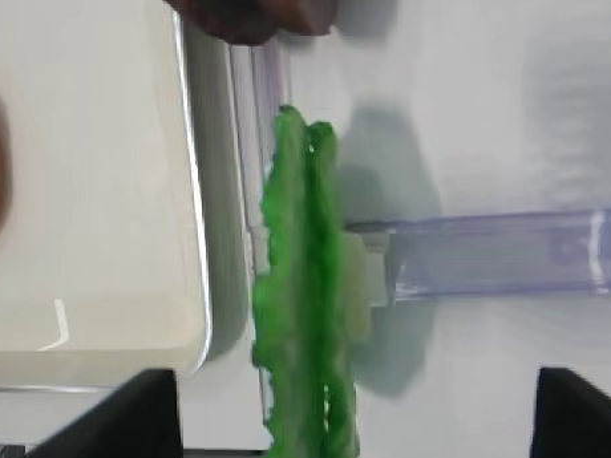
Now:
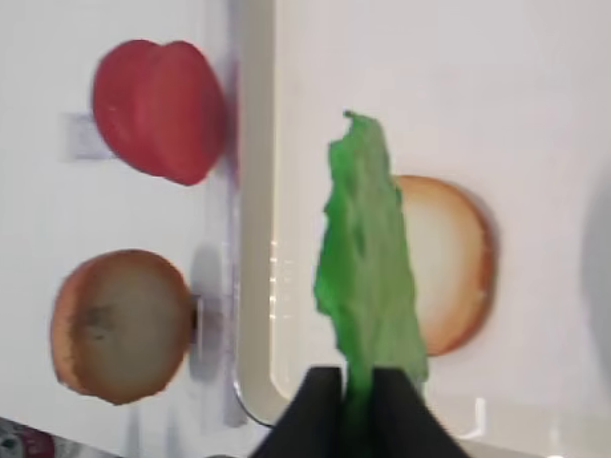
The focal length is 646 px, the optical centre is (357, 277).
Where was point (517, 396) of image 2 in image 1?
[56, 294]
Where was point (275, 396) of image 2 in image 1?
out of view
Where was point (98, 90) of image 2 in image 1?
out of view
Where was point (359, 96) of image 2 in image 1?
out of view
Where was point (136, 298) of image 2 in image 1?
out of view
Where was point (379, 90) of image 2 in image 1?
out of view
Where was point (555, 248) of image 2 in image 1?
[66, 123]
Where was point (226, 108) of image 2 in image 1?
out of view
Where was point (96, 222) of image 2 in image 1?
out of view
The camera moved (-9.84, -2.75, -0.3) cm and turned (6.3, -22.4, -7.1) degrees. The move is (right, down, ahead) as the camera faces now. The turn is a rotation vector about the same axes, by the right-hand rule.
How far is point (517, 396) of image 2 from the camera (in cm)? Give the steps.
Match in image 1: (56, 294)
Lens distortion: small
With the camera's turn undone = (56, 294) rotated by (-6.3, 22.4, 7.1) degrees = (323, 342)
Shift in x = 323 - 517 = -194 px
Pixels from centre = 323 - 357 = -34 px
Depth = (focal length * move right - pixels from centre * move ahead) / shift = (646 * (-9.84) - (-34) * (-0.3)) / (-194) = (-6356.64 - 10.2) / (-194) = -6366.84 / (-194) = 32.8 cm
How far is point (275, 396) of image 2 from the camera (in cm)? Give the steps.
Match in image 1: out of view, so can't triangulate
Depth by eye: about 40.8 cm
